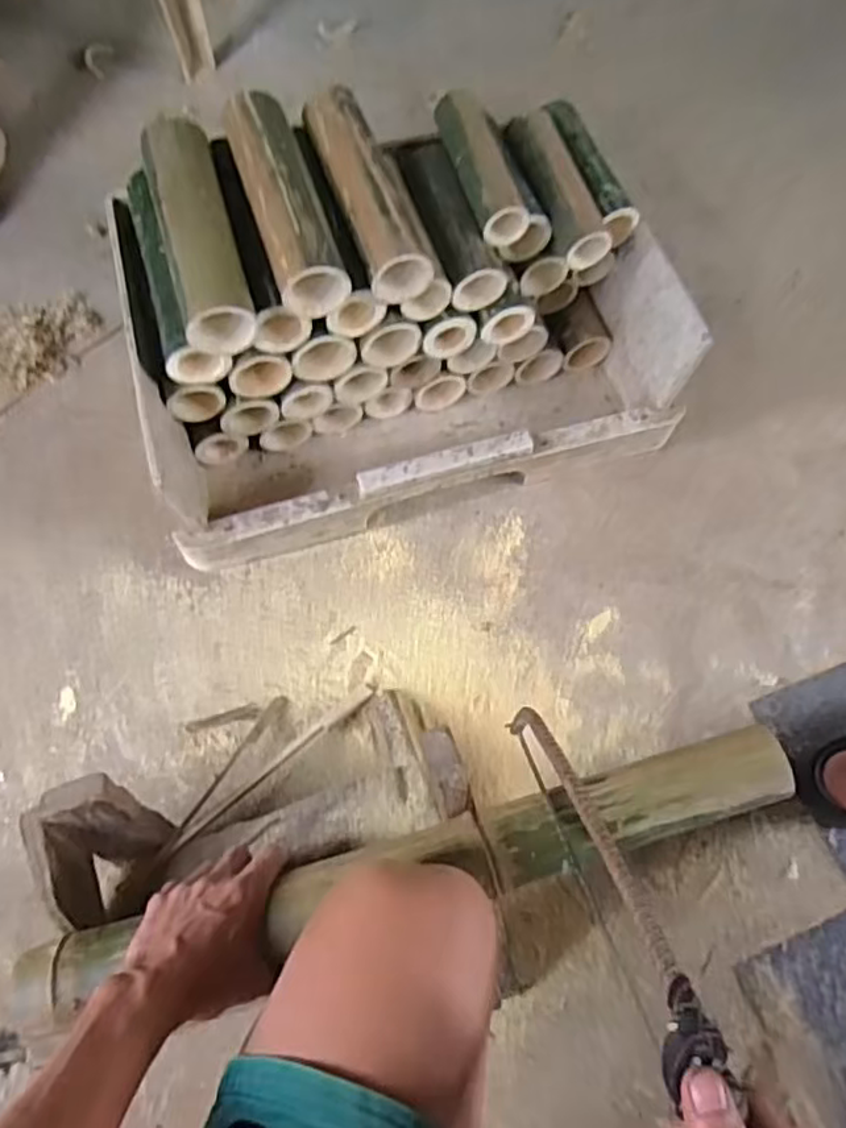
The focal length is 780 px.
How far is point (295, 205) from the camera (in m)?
0.735
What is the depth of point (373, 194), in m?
0.749
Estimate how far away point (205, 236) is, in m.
0.724
